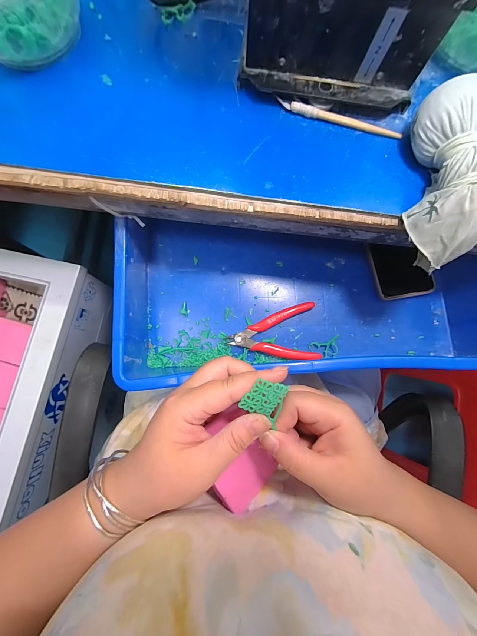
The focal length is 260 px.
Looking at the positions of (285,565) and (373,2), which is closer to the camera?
(285,565)

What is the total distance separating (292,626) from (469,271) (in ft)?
1.25

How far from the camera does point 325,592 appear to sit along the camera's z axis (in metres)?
0.14

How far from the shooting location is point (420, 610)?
13.9 centimetres

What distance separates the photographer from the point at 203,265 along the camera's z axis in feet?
1.19

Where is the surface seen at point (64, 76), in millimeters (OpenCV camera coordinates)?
(-164, -228, 248)

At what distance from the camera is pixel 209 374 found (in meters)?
0.20

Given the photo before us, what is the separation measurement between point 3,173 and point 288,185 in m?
0.25

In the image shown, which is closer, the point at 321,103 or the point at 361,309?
the point at 321,103

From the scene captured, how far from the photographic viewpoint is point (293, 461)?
6.88 inches

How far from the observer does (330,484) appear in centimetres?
17.4

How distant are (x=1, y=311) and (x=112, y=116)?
0.34m

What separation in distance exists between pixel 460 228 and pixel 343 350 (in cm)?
18.5

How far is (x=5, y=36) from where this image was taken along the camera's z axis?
22.0 cm

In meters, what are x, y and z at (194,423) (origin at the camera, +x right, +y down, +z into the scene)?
(-0.029, 0.069, 0.173)

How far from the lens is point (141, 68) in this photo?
25.1 centimetres

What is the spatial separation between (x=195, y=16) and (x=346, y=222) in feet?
0.82

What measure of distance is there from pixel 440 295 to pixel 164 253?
14.99 inches

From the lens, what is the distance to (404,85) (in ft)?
0.78

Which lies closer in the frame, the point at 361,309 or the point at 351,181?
the point at 351,181

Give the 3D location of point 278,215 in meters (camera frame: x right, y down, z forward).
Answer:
(0.036, -0.094, 0.242)

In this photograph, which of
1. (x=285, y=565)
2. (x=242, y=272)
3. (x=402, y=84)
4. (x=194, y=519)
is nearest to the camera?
(x=285, y=565)

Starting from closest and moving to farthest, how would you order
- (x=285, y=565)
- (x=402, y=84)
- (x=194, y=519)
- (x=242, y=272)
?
(x=285, y=565), (x=194, y=519), (x=402, y=84), (x=242, y=272)
